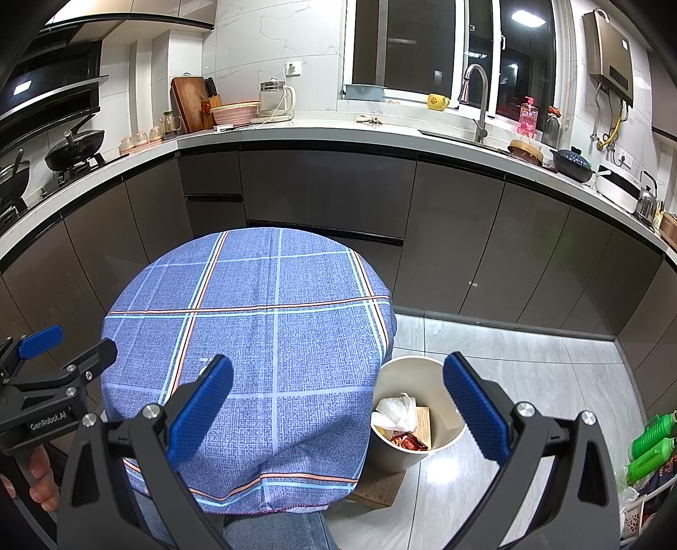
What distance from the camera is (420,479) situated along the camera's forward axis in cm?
61.9

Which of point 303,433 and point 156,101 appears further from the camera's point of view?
point 156,101

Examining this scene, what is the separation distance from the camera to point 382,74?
3.654 ft

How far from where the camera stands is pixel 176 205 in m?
1.014

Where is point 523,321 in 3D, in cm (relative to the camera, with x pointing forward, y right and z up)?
(106.3, 93.2, -20.1)

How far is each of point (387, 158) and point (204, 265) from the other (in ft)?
2.160

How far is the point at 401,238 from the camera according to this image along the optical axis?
0.971m

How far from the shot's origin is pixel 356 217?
96.0 centimetres

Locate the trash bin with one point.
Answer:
[417,406]

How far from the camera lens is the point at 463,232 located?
0.892m

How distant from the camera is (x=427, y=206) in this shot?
0.869 metres

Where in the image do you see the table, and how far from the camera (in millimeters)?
(253,296), 446 millimeters

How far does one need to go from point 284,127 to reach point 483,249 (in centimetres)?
87.8

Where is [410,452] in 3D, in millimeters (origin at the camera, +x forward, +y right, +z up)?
(318, 108, -256)

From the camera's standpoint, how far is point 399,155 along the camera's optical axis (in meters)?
0.784

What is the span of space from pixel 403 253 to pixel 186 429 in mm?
1005

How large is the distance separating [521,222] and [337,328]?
86.3 centimetres

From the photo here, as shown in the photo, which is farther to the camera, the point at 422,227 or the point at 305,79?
the point at 305,79

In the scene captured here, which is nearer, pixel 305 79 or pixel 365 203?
pixel 365 203
